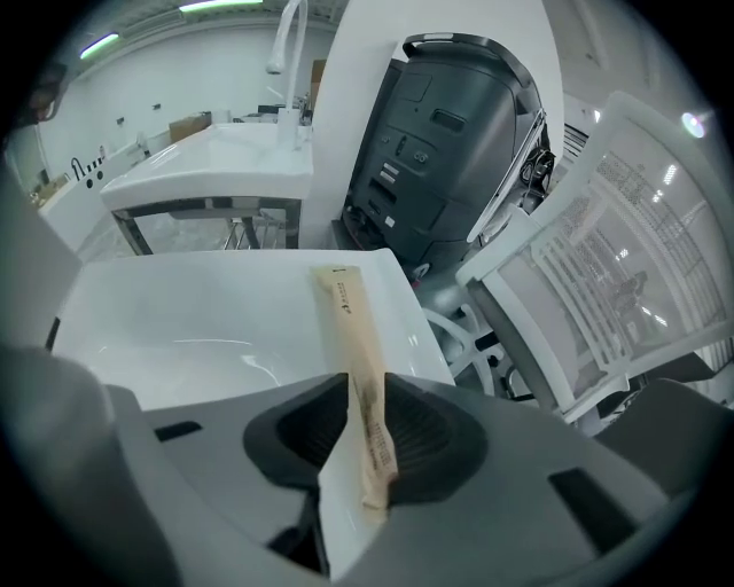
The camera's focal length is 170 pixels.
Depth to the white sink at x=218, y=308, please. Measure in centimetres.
Estimated at 11.5 centimetres.
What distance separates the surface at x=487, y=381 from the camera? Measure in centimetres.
I'd say 54.1 centimetres.
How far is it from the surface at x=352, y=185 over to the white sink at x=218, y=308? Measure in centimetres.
roughly 98.3 centimetres
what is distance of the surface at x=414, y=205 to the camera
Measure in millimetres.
624 millimetres from the camera.
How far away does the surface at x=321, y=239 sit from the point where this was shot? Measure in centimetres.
115.8 centimetres.
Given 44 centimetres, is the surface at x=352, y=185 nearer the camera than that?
no
